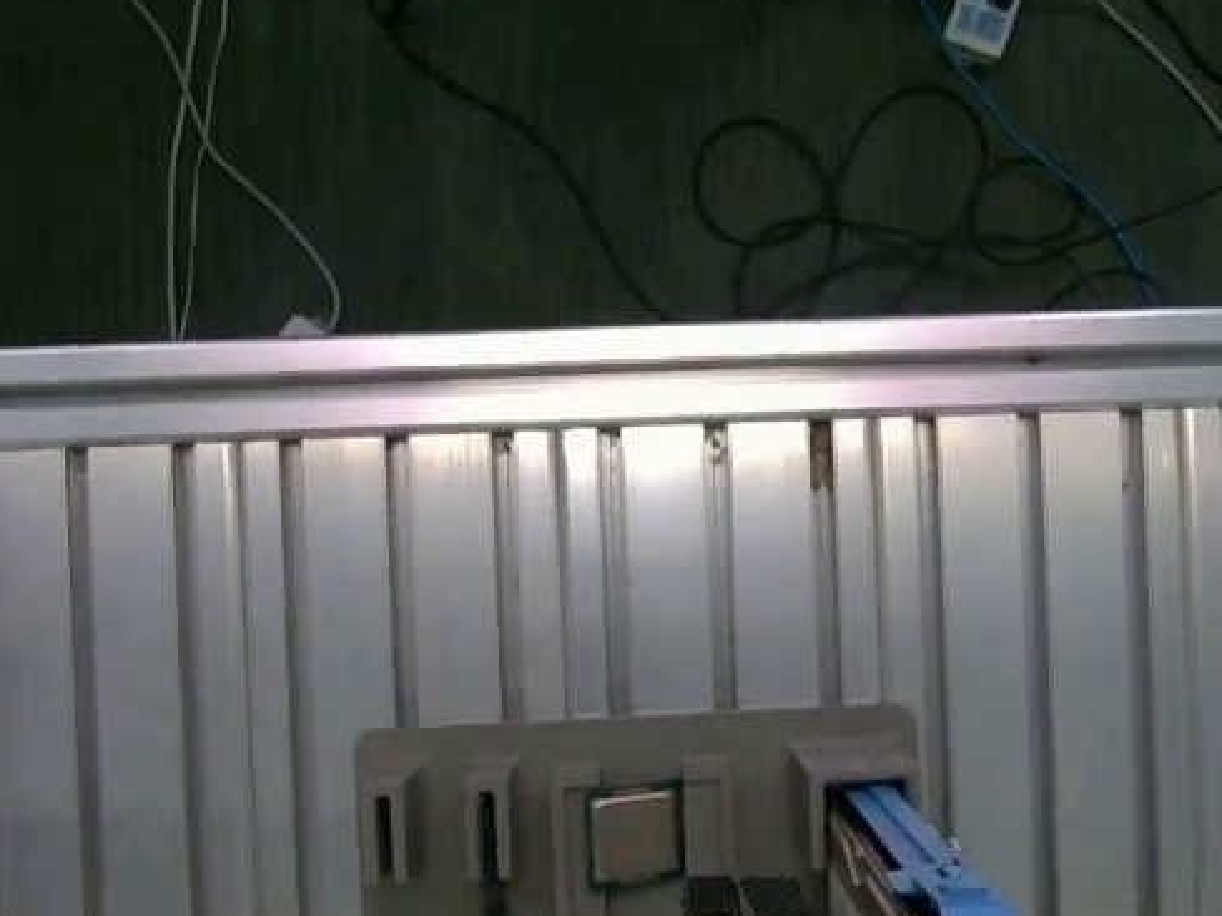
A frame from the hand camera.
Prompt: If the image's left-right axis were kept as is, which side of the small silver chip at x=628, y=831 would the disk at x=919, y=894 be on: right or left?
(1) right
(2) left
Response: (1) right

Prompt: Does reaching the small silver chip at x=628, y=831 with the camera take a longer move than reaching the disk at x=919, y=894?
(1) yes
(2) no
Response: (1) yes

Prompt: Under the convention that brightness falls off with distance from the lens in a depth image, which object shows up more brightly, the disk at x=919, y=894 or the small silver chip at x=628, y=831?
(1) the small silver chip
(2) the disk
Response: (2) the disk

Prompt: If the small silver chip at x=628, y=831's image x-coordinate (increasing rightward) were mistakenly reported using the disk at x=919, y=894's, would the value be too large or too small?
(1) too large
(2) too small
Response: (1) too large

